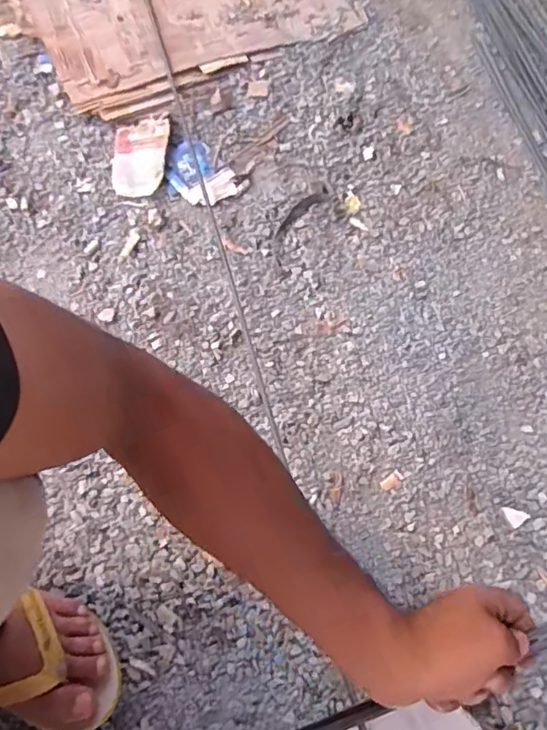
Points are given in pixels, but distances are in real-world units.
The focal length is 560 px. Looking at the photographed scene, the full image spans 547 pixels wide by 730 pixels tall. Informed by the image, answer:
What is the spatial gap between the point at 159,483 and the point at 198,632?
11.52 inches

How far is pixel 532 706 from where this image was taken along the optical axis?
1.717ft

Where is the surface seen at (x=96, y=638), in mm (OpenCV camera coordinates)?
(-166, 258, 529)

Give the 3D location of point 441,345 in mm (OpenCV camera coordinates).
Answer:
(203, -23, 677)

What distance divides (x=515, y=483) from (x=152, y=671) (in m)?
0.42

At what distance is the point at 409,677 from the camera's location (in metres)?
0.34

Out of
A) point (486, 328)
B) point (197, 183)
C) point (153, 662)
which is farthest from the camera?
point (197, 183)

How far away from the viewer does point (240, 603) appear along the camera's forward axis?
22.09 inches

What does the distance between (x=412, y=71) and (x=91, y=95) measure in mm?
489

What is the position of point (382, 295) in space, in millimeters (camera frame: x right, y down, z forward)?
(138, -88, 710)

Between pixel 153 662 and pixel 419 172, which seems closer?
pixel 153 662

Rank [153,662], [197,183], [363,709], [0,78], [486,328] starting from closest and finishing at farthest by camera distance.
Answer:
[363,709] → [153,662] → [486,328] → [197,183] → [0,78]

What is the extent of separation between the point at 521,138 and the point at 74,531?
2.598 ft

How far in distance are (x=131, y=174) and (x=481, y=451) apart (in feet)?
1.89

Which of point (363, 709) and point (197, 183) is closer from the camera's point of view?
point (363, 709)

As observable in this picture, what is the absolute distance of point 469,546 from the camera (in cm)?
57.9

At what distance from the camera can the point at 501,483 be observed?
607 mm

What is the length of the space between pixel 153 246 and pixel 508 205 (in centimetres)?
48.0

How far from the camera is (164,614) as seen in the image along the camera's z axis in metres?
0.56

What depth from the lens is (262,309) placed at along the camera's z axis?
2.290ft

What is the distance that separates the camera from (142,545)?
586 millimetres

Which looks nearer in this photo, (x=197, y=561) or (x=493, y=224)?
(x=197, y=561)

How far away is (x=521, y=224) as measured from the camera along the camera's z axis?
2.454 feet
